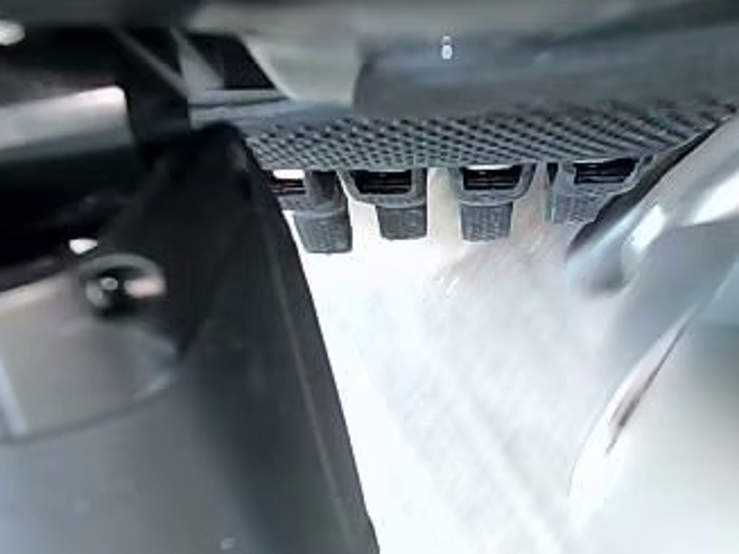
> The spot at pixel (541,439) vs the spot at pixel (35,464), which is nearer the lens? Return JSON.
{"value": "spot at pixel (35,464)"}
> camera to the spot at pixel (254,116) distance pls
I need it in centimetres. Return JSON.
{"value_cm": 7.8}
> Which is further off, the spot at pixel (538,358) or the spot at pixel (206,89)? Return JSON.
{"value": "spot at pixel (538,358)"}
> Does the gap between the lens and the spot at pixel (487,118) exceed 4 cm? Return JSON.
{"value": true}
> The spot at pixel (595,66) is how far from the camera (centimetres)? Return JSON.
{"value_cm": 6.8}
